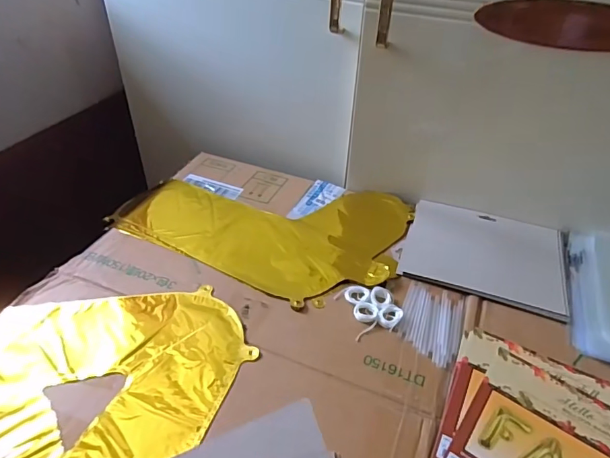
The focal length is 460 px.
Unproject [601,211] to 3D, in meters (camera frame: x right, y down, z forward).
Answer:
(0.423, -0.025, 0.655)

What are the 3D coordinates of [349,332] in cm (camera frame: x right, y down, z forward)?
(4.9, 11.5, 51.2)

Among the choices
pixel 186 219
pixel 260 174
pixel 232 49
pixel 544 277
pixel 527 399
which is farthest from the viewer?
pixel 232 49

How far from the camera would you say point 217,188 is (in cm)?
72.8

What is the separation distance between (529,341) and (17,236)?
38.66 inches

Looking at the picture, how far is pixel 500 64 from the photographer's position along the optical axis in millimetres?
671

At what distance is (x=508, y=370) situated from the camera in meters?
0.476

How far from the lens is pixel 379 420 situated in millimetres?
435

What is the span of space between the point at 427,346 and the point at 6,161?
876 mm

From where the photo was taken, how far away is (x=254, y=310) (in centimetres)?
53.2

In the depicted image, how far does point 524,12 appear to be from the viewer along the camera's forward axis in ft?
1.693

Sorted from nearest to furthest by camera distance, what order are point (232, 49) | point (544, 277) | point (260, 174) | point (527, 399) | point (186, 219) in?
point (527, 399) → point (544, 277) → point (186, 219) → point (260, 174) → point (232, 49)

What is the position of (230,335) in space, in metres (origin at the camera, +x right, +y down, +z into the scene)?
(-0.081, 0.116, 0.497)

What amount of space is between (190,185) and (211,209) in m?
0.078

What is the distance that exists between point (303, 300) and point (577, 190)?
0.439 metres

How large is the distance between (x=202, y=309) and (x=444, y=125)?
1.531 ft

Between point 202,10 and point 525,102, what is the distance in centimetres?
60.4

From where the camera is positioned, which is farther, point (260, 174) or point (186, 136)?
point (186, 136)

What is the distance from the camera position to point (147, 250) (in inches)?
23.89

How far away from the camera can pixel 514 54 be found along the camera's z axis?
0.660m

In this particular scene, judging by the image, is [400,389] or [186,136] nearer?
[400,389]

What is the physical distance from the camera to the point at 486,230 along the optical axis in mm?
665

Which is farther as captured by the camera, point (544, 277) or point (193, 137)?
point (193, 137)
